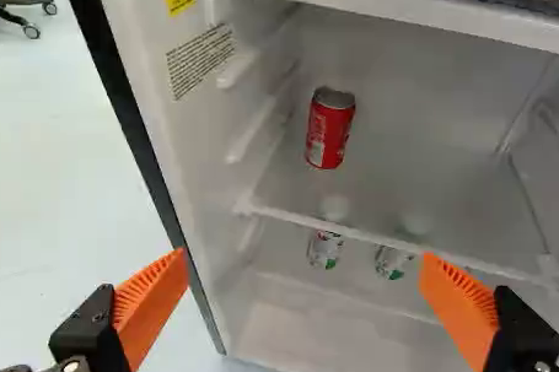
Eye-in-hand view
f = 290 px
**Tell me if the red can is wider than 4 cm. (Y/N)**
Y

